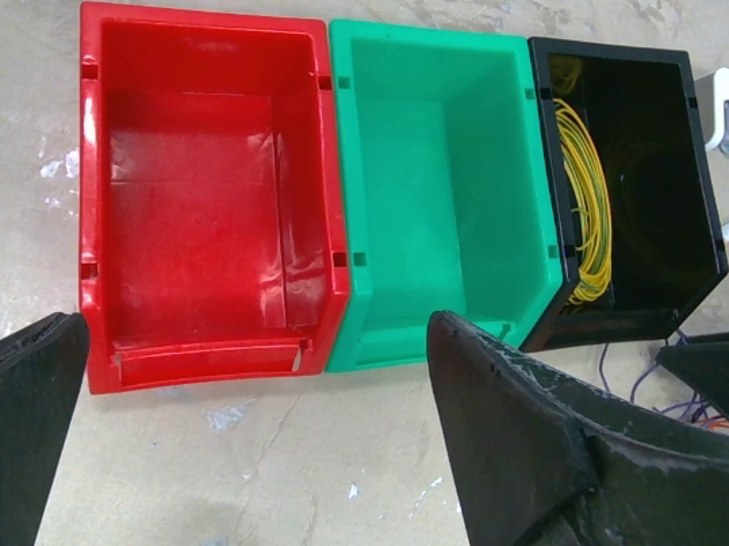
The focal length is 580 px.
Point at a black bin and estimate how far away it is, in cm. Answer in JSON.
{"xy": [624, 85], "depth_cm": 38.6}
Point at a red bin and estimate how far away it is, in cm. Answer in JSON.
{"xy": [214, 242], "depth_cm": 33.9}
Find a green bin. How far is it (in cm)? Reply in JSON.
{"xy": [453, 241], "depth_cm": 38.0}
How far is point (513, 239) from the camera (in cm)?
32.9
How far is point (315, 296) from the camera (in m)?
0.292
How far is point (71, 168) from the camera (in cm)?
32.5
